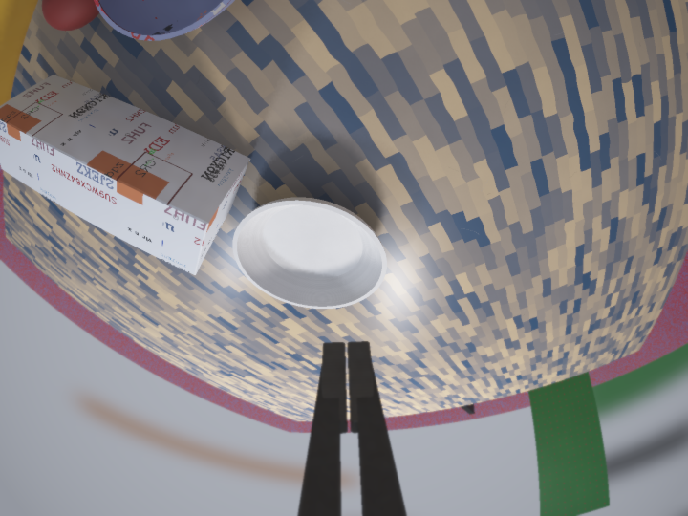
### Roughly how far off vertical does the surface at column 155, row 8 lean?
roughly 47 deg

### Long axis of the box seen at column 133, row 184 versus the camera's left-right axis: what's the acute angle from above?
roughly 31 deg

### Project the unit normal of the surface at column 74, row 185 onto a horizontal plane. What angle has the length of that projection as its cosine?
roughly 90 deg

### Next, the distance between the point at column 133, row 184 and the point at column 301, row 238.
roughly 4.9 in

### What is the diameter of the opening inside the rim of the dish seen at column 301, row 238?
roughly 4.1 in

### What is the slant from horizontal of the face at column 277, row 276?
roughly 45 deg

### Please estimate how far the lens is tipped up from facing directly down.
roughly 47 deg

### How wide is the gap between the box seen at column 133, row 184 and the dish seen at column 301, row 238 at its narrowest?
roughly 0.4 in

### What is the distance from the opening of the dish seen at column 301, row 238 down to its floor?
roughly 0.7 in

